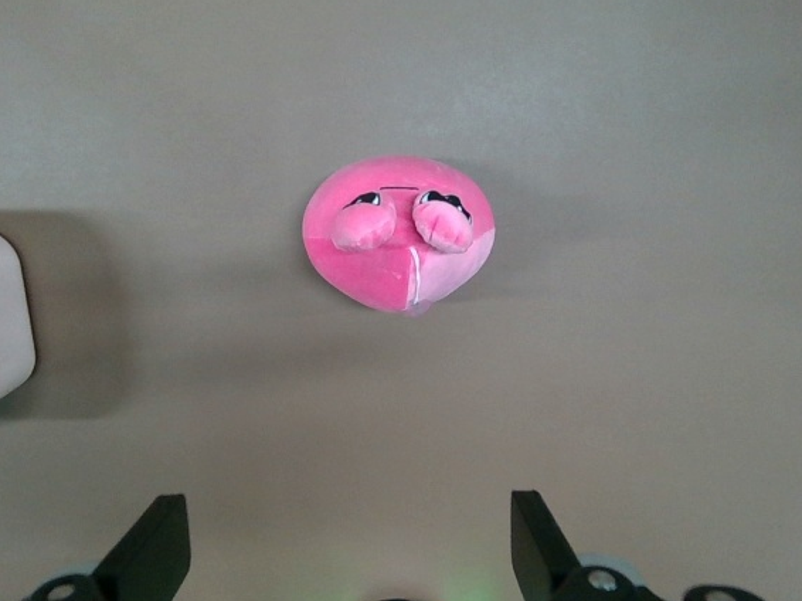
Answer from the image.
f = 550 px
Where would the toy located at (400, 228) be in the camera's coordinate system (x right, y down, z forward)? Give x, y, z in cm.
(1.2, -6.2, 46.2)

